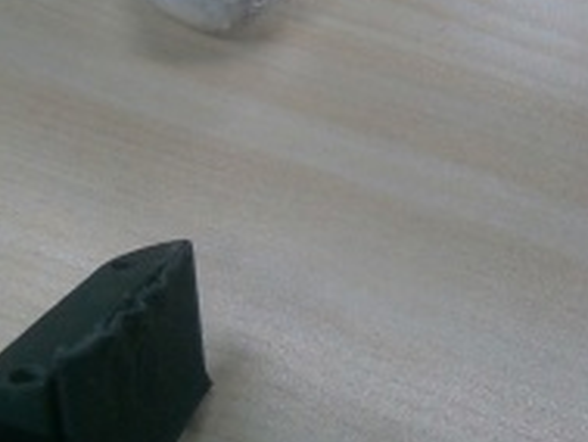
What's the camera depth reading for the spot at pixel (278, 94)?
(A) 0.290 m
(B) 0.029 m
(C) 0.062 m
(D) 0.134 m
(D)
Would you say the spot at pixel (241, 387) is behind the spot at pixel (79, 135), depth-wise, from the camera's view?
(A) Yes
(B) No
(B)
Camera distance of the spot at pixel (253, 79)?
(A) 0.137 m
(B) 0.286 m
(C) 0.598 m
(A)
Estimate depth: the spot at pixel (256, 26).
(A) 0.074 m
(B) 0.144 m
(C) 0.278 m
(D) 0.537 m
(B)
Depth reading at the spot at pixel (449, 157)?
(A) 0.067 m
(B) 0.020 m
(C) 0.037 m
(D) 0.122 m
(D)
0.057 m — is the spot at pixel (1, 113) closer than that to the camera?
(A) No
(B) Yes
(A)
